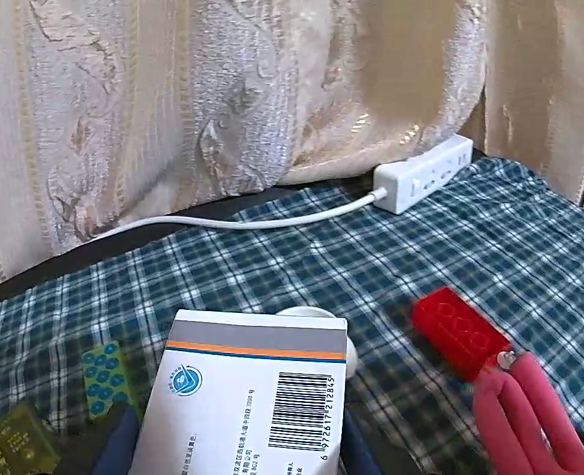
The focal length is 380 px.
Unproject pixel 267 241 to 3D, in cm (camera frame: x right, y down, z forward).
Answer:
(-2.2, 0.4, 34.6)

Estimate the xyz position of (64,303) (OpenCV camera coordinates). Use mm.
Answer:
(-203, 53, 293)

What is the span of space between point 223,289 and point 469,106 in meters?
0.310

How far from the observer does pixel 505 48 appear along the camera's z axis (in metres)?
0.471

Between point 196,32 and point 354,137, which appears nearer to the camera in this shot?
point 196,32

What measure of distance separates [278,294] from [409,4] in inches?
12.99

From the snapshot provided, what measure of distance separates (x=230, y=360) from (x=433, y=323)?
15.3 cm

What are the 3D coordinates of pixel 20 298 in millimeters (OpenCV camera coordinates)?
(-270, 51, 306)

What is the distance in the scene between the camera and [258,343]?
0.122 metres

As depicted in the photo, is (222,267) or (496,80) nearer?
(222,267)

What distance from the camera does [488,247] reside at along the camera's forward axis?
32.1 centimetres

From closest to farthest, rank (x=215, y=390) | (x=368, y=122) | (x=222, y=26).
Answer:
(x=215, y=390) → (x=222, y=26) → (x=368, y=122)

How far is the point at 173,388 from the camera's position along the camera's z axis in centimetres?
11.0

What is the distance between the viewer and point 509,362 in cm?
16.2

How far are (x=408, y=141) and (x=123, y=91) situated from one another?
27.1 cm

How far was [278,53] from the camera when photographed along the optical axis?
0.958 ft

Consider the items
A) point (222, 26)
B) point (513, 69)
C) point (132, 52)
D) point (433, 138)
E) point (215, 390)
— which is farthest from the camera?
point (513, 69)

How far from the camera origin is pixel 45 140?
0.953 ft

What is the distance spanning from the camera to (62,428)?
18.4 centimetres

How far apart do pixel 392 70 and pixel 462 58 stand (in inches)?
3.41

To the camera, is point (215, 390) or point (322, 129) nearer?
point (215, 390)

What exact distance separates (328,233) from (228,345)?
237mm

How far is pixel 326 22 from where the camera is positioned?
0.334 meters
